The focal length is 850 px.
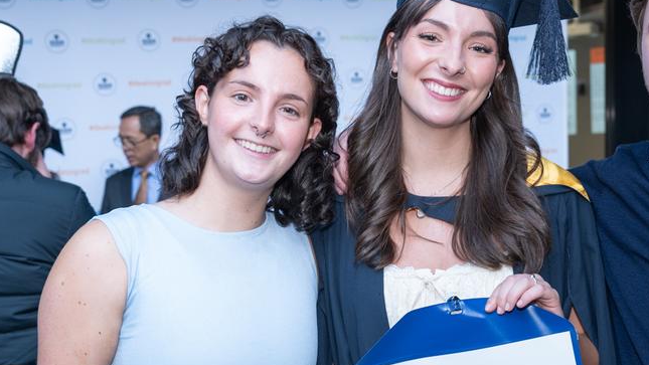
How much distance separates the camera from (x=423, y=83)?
1.93m

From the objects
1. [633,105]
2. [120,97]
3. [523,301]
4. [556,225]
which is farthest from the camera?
[633,105]

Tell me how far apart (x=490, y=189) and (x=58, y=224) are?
69.4 inches

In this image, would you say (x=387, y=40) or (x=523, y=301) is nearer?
(x=523, y=301)

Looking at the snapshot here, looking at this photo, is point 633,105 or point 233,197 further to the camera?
point 633,105

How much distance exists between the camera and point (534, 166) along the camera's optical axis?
203 centimetres

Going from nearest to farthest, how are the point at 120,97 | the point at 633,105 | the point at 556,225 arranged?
the point at 556,225
the point at 120,97
the point at 633,105

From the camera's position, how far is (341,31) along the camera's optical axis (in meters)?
6.03

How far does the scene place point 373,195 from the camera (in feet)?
6.56

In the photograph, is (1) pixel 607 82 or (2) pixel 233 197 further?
(1) pixel 607 82

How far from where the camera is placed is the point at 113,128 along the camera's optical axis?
591cm

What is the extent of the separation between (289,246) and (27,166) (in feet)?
5.76

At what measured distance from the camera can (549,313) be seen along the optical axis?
5.29 ft

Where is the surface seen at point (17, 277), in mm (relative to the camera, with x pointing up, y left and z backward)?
(-329, 1040, -3075)

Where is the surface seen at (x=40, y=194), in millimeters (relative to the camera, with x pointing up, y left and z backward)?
(-48, 984, -3160)

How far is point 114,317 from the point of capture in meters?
1.69

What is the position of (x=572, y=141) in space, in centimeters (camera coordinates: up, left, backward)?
(39, -232, -778)

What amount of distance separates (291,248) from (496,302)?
20.0 inches

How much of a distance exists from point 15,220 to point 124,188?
262 cm

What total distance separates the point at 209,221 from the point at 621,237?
0.89 meters

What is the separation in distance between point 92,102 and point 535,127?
3.02 m

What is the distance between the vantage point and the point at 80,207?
3246 millimetres

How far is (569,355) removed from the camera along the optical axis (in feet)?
5.11
